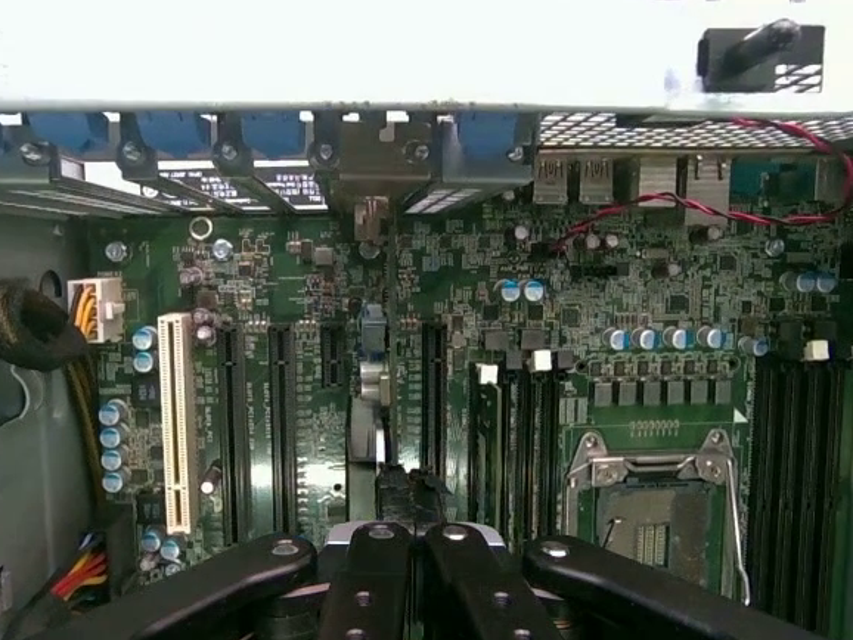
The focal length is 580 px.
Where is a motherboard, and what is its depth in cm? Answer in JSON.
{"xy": [582, 381], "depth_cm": 24.3}
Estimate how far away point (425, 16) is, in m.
0.082
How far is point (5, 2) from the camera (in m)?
0.078
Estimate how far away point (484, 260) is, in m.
0.236
